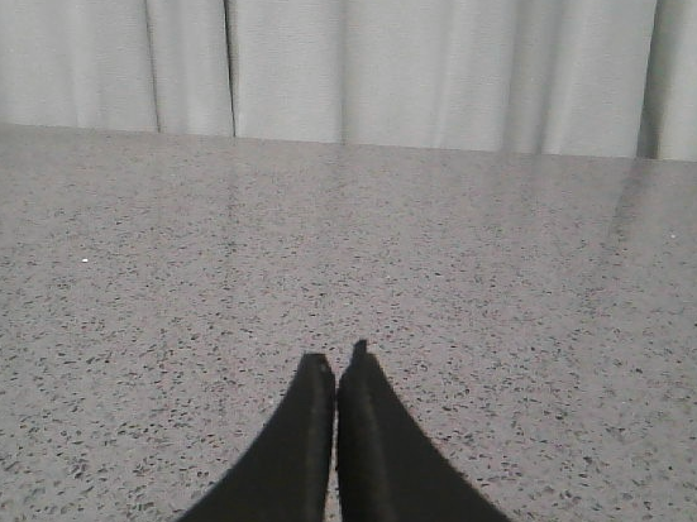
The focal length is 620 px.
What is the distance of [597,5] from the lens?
1.750ft

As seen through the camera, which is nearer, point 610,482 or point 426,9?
point 610,482

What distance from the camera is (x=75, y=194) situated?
43.6 cm

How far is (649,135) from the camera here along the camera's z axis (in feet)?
2.022

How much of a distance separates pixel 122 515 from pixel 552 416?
164 mm

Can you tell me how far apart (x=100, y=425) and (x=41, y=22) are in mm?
422

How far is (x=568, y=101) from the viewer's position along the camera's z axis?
1.891ft

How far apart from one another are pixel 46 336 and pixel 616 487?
0.789 feet

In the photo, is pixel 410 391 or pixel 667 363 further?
pixel 667 363

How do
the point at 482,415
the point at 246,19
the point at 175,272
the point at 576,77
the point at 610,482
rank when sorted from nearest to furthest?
the point at 610,482, the point at 482,415, the point at 175,272, the point at 246,19, the point at 576,77

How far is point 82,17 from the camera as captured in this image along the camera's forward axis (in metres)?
0.514

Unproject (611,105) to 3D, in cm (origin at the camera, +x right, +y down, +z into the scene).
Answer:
(24.6, -14.6, 58.2)

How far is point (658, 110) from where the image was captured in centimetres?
60.4

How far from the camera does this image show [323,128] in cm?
57.3

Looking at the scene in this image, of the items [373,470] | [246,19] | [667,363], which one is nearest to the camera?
[373,470]

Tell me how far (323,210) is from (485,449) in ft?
0.768

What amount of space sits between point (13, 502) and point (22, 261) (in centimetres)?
17.7

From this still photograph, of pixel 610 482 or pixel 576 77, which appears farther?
pixel 576 77

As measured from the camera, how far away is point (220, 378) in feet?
0.868

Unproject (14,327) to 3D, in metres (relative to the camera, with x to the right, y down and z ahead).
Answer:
(-0.153, 0.030, 0.288)

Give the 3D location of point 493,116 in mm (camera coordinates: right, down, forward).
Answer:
(136, -135, 580)

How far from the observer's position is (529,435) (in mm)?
248

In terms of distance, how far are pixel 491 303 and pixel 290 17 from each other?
0.323 metres
